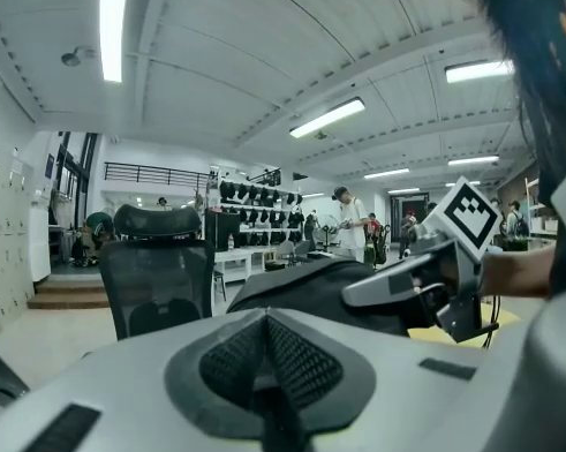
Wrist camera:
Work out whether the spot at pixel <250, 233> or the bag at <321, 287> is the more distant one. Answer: spot at pixel <250, 233>
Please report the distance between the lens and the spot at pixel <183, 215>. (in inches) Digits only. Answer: 27.1
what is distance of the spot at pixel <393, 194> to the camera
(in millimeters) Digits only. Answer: 4962
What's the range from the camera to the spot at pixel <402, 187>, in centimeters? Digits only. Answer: 475.4
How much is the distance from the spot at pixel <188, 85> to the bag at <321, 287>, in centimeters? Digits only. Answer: 264.8
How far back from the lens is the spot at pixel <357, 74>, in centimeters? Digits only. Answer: 146.2
